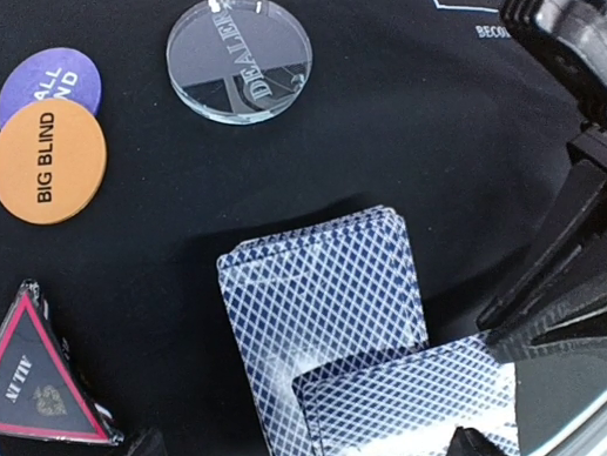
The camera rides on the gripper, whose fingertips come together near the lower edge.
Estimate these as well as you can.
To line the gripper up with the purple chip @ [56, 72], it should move 102 millimeters left and 96 millimeters up.
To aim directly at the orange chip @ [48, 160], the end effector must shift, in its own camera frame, up.
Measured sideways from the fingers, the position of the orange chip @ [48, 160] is 97 millimeters left.
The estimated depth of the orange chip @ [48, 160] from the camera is 126 millimeters.
